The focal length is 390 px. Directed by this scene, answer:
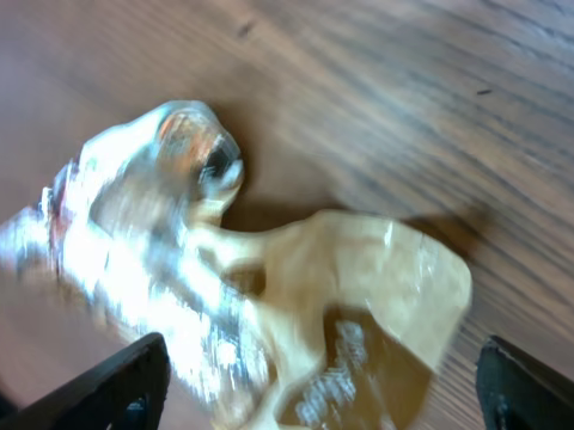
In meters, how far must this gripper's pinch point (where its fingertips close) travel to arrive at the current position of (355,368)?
0.083

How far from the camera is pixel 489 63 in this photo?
131 millimetres

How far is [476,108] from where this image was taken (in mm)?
137

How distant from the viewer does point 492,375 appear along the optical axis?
82mm

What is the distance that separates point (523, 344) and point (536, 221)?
0.056 metres

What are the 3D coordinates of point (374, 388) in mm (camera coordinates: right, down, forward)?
(39, 76, 167)

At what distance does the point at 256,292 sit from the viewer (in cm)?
16.0

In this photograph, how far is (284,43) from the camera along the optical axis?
159mm

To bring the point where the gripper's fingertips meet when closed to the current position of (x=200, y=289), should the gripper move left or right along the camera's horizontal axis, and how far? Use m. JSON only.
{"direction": "left", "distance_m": 0.045}

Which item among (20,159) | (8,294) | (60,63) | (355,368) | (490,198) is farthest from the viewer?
(8,294)

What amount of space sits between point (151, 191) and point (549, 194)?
16.2 centimetres

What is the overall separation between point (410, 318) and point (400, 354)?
0.018m

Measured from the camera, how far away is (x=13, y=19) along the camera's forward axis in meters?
0.213

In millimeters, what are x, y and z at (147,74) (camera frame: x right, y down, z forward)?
(-66, -67, 190)

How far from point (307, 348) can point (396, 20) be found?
133mm

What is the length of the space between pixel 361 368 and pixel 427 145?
99 millimetres

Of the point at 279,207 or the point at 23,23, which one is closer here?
the point at 279,207

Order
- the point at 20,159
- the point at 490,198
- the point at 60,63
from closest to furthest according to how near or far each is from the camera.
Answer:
the point at 490,198 < the point at 60,63 < the point at 20,159

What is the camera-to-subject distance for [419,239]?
6.31 inches

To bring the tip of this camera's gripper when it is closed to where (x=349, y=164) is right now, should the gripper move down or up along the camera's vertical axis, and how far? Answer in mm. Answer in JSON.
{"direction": "up", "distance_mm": 56}

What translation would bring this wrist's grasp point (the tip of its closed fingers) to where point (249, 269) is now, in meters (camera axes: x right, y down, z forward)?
(-0.023, -0.012, 0.068)

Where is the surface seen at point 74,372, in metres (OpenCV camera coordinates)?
(-0.155, 0.115, 0.298)

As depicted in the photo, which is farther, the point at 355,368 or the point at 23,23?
the point at 23,23

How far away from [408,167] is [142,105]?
0.132 meters

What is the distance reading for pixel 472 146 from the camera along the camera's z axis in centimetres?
14.1

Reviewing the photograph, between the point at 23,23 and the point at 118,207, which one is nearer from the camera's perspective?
the point at 118,207

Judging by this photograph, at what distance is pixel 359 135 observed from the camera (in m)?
0.158
